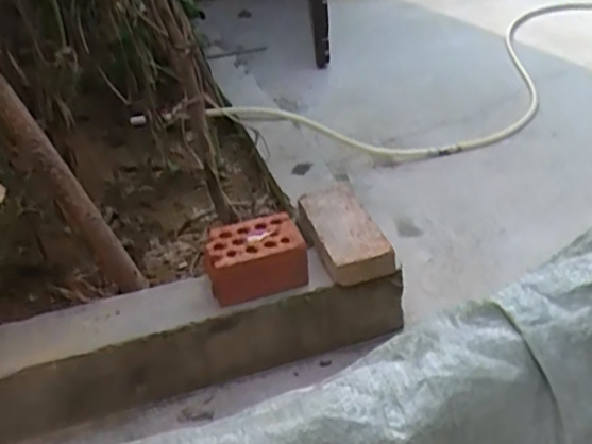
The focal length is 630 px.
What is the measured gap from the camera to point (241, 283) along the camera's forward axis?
996mm

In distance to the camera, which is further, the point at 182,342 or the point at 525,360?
the point at 182,342

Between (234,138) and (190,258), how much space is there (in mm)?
407

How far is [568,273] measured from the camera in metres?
0.42

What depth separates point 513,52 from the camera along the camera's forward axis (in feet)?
7.05

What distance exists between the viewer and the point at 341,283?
102.0cm

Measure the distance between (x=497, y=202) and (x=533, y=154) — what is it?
0.24 metres

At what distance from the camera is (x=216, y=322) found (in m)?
0.98

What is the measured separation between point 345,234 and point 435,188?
0.51 m

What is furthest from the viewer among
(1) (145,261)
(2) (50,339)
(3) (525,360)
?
(1) (145,261)

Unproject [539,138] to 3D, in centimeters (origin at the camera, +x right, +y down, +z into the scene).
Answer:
(65.0, -22.3, 168.2)

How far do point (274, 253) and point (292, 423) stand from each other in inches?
24.67

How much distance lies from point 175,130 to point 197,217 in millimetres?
226

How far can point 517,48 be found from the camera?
7.103ft

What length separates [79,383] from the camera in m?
0.96

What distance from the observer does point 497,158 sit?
1593 mm

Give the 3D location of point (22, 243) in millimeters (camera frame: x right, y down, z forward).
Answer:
(-499, 40, 1148)

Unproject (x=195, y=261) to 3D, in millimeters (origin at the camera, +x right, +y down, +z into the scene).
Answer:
(-181, 71, 1129)

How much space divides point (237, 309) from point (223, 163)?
488 millimetres

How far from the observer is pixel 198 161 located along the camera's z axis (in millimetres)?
1353

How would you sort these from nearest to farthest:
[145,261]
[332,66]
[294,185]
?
[145,261]
[294,185]
[332,66]

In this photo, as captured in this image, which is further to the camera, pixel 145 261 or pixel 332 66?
pixel 332 66

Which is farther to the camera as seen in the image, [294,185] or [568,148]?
[568,148]
